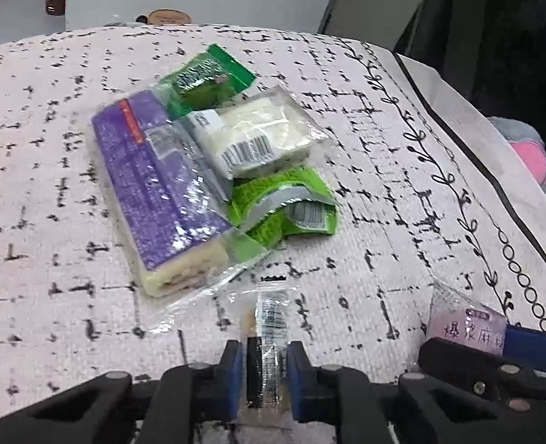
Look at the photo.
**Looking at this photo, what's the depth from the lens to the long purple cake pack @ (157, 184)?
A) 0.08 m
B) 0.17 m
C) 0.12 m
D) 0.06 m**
B) 0.17 m

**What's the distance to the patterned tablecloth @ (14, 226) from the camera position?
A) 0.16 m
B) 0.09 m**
A) 0.16 m

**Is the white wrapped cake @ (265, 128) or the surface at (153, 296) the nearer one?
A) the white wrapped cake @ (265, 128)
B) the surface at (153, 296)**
B) the surface at (153, 296)

